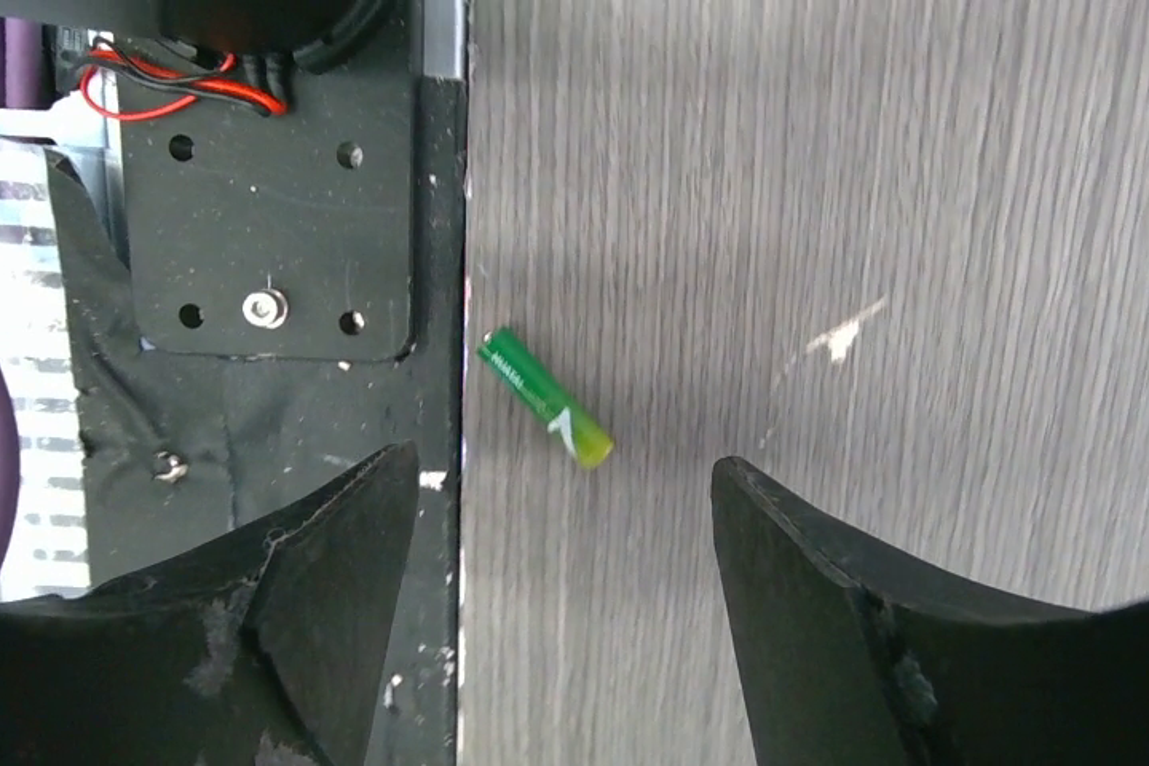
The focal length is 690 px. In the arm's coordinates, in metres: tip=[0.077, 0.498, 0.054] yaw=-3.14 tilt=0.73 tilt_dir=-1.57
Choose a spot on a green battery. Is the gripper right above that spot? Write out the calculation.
Green battery: at (508, 358)
Going straight down, the gripper lands at: (563, 434)
Error right in the picture ≈ -0.014 m
Error up in the picture ≈ 0.019 m
Picture right, in the arm's axes = (cos(yaw), sin(yaw)) = (cos(-3.14), sin(-3.14)) = (-1.000, -0.002)
Picture up, in the arm's axes = (-sin(yaw), cos(yaw)) = (0.002, -1.000)
Move = error right × picture right + error up × picture up = -0.014 × (-1.000, -0.002) + 0.019 × (0.002, -1.000) = (0.014, -0.019) m
New position = tip + move = (0.077, 0.498) + (0.014, -0.019) = (0.091, 0.479) m
Distance to move = √(0.014² + (-0.019)²) = 0.024 m
Lined up (within 0.02 m)? 0.024 ≥ 0.02, so no
